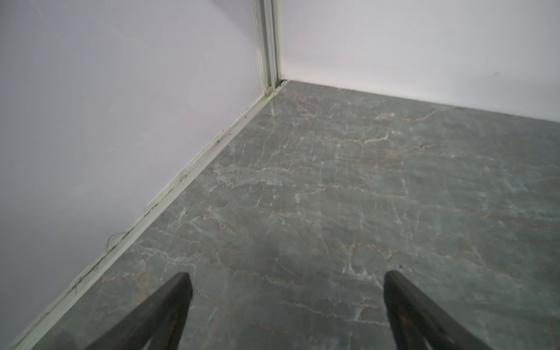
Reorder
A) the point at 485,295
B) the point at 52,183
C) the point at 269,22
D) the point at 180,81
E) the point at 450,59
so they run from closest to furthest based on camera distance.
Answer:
the point at 485,295 → the point at 52,183 → the point at 180,81 → the point at 450,59 → the point at 269,22

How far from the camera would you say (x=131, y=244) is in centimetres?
21.2

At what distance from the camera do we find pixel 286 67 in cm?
45.6

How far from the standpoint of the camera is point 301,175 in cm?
24.9

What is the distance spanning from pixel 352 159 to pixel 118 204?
12.17 inches

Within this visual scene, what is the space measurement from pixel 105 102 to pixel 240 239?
0.20m

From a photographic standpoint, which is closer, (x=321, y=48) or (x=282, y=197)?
(x=282, y=197)

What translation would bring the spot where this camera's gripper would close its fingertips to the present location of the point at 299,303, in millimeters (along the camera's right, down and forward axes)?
(14, 48, 65)

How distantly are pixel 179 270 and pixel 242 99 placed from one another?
32.9cm

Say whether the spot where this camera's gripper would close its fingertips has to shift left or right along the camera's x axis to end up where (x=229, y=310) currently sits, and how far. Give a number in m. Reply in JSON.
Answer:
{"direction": "left", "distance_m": 0.043}

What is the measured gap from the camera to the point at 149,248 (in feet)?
0.65

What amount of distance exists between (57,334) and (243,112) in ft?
1.24

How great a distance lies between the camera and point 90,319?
162mm

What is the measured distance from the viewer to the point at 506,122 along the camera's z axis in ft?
0.97

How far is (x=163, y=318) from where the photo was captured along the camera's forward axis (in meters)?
0.08

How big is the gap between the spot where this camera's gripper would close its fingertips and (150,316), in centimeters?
5.3

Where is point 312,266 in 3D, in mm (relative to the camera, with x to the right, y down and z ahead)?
(26, 79, 177)

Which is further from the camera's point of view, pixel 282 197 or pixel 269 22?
pixel 269 22

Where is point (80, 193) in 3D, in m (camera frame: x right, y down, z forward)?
(-0.223, 0.021, 0.216)

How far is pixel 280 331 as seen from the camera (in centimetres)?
14.8

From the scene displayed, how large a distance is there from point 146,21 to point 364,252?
335mm

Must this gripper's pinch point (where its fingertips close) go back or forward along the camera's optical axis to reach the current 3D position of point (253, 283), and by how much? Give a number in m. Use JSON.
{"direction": "forward", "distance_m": 0.077}

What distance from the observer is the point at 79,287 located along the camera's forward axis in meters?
0.22

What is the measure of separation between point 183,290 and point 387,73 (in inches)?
17.17

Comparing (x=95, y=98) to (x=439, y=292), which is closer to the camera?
(x=439, y=292)

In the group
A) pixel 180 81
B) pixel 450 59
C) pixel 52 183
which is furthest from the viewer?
pixel 450 59

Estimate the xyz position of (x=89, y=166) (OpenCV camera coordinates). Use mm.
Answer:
(-215, -6, 218)
